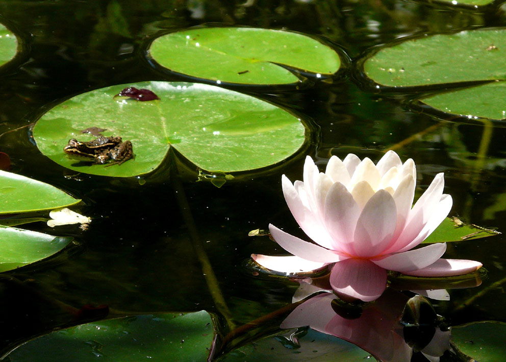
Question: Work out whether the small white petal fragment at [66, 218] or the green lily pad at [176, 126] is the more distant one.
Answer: The more distant is the green lily pad.

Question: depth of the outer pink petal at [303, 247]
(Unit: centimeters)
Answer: It's about 39.9 centimeters away.

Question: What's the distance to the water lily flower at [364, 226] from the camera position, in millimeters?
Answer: Roughly 392 millimeters.

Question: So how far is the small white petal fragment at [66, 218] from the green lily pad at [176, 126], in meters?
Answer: Around 0.128 meters.

